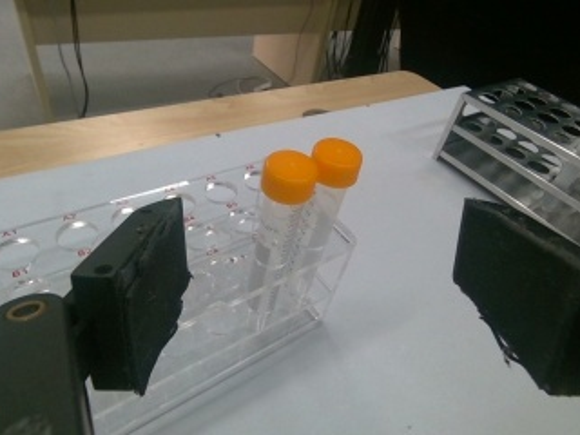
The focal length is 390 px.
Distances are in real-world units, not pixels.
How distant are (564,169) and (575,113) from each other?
3.19 inches

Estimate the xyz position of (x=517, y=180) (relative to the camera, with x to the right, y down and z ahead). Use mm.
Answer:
(211, -35, 369)

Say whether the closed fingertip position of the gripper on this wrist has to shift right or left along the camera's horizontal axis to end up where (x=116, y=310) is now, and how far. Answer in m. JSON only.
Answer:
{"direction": "left", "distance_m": 0.036}

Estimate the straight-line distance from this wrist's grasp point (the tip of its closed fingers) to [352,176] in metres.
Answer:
0.054

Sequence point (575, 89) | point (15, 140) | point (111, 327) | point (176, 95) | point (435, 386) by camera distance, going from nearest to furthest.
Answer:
point (111, 327), point (435, 386), point (15, 140), point (575, 89), point (176, 95)

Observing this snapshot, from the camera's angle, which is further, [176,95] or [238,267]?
[176,95]

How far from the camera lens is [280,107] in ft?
1.574

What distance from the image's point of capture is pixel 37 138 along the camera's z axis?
35.9cm

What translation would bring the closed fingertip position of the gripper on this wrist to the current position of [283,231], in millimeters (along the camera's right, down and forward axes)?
(-10, 3, 49)

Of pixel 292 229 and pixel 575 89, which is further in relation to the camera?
pixel 575 89

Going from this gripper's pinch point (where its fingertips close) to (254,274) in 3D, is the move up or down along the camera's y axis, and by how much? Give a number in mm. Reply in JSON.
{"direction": "down", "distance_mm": 23}

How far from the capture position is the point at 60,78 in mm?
1705

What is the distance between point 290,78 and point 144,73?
742 millimetres

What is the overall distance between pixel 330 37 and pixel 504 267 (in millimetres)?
1840

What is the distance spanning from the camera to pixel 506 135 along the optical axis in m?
0.417

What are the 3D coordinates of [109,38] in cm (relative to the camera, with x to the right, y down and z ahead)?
(-61.9, -61.3, 132.9)

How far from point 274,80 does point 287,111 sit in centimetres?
175.9

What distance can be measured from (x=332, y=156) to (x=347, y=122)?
0.969 ft

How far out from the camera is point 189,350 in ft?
0.603

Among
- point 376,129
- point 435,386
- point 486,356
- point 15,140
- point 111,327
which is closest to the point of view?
point 111,327

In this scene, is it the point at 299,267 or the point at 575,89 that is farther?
the point at 575,89

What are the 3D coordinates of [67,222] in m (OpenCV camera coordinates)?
(-0.101, 0.002, 0.175)

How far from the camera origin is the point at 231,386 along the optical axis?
0.205m

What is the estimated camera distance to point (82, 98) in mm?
1622

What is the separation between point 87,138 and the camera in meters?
0.372

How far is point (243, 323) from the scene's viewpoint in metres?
0.190

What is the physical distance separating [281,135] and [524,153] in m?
0.224
